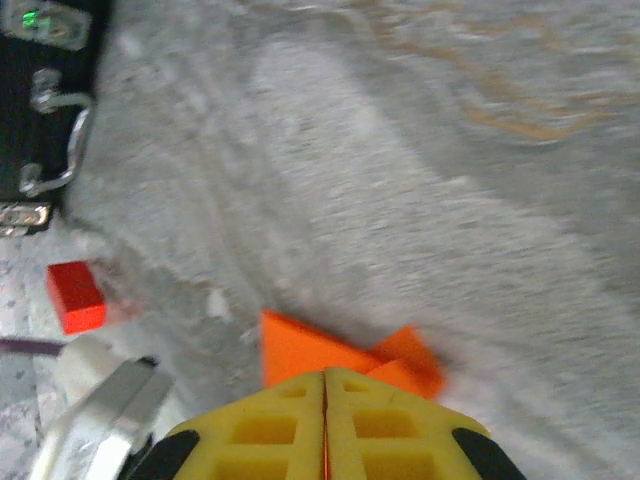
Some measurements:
### Quick one: depth of the paper @ (301, 350)?
6.0 inches

### depth of the small red block @ (75, 296)
12.8 inches

### From the viewpoint of this shot, is the spot at (418, 69) under 2 inches away?
No

### Need the closer of the spot at (35, 290) and the spot at (101, 158) to the camera.
The spot at (101, 158)

### How far would I have to move to get from the spot at (65, 368) to the paper @ (301, 350) in a straight line?
4.3 inches

### Which sits in front relative to the camera, the spot at (300, 191) or the spot at (585, 170)?
The spot at (585, 170)

